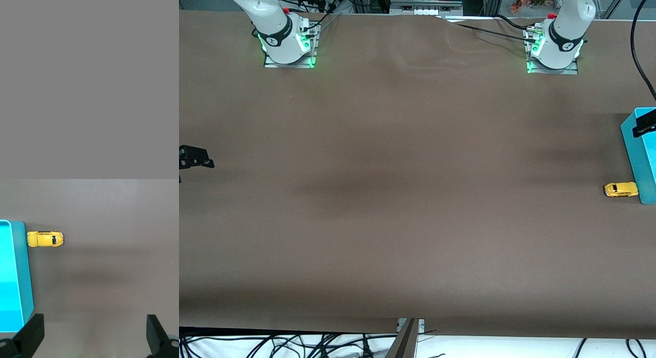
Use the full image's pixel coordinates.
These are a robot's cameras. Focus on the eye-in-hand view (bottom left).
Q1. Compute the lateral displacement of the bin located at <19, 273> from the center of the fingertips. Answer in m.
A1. left by 0.234

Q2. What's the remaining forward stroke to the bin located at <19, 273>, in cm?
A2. 31.8

